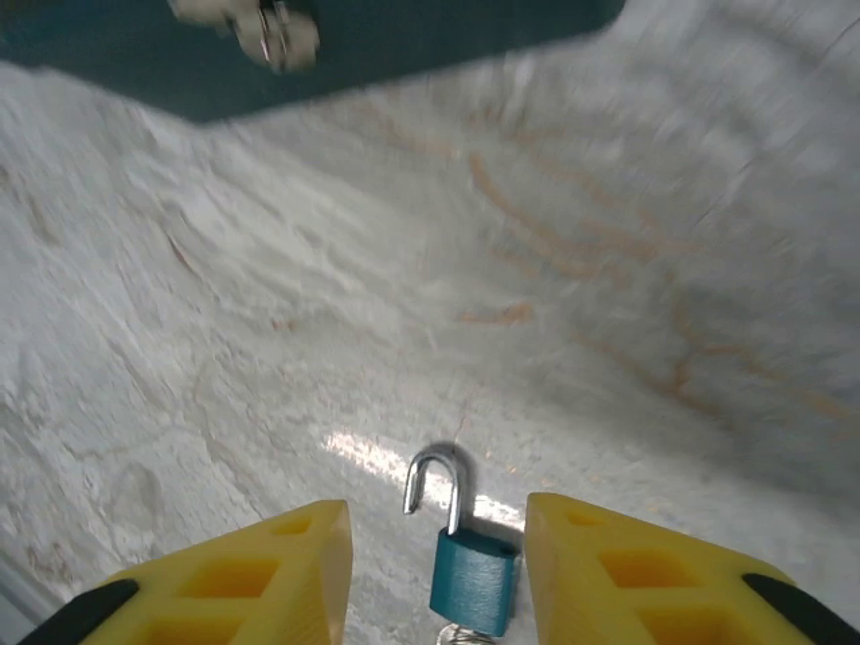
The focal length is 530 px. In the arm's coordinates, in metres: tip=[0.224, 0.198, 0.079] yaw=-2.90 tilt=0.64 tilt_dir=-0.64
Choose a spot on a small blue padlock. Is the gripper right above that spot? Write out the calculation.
Small blue padlock: pixel (476, 563)
Where the gripper would land: (534, 449)
Gap right in the image ≈ -0.015 m
Gap up in the image ≈ -0.033 m
Image right, in the arm's axes = (cos(yaw), sin(yaw)) = (cos(-2.90), sin(-2.90)) = (-0.971, -0.239)
Image up, in the arm's axes = (-sin(yaw), cos(yaw)) = (0.239, -0.971)
Move = gap right · image right + gap up · image up = -0.015 · (-0.971, -0.239) + (-0.033) · (0.239, -0.971) = (0.007, 0.036) m
Target = tip + move = (0.224, 0.198) + (0.007, 0.036) = (0.231, 0.234) m
Distance to move = √(0.007² + 0.036²) = 0.037 m
Lined up (within 0.02 m)? 0.037 ≥ 0.02, so no
